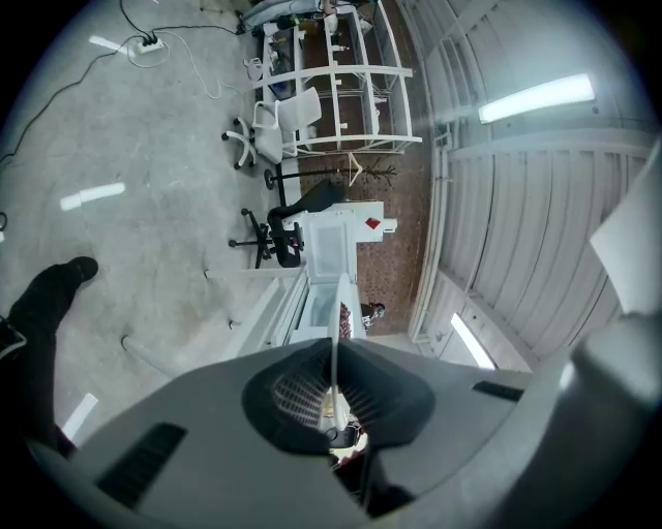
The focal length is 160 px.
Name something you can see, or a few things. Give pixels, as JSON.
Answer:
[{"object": "plate", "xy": [338, 322]}]

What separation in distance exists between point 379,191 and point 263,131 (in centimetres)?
170.5

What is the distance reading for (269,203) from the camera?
5.890ft

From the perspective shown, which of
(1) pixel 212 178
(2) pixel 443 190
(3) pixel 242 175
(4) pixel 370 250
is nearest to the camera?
(1) pixel 212 178

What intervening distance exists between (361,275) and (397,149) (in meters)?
2.029

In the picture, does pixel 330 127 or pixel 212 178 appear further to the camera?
pixel 330 127

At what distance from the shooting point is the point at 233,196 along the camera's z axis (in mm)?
1139

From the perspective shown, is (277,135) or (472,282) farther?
(472,282)

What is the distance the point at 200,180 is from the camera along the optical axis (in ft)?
2.561

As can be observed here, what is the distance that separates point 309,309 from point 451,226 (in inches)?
100.60

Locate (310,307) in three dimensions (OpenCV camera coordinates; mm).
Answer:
(-85, 184, 600)

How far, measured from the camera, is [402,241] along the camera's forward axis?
2397mm

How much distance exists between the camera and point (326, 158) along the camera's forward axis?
1.933m

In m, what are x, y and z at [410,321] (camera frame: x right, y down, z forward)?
(1.666, 1.303, 3.007)

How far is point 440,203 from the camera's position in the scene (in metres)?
1.824

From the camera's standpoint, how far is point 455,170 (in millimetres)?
1729

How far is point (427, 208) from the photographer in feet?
7.038

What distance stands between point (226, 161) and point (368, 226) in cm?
157.6
